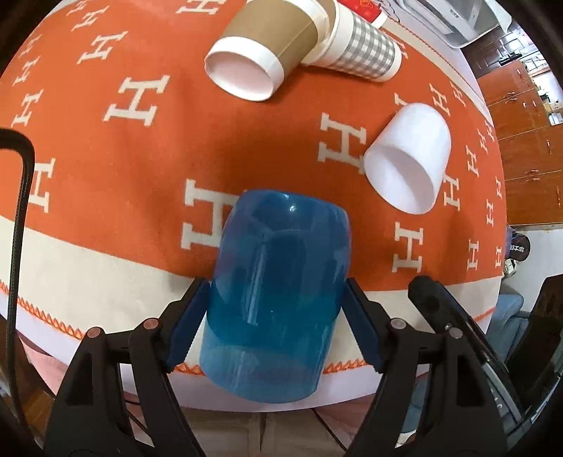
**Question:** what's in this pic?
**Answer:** A black gripper is over a translucent blue cup on an orange and cream patterned cloth, with several other cups lying nearby.

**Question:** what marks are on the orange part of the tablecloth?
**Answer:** white H-like marks

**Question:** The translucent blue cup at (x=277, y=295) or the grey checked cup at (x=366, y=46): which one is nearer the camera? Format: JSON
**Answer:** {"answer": "translucent blue cup"}

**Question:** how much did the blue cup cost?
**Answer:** can't tell from the photo

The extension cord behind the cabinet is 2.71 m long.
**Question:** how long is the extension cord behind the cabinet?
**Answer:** 2.71 m

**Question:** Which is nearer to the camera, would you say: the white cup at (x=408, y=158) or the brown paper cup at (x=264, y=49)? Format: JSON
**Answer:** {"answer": "brown paper cup"}

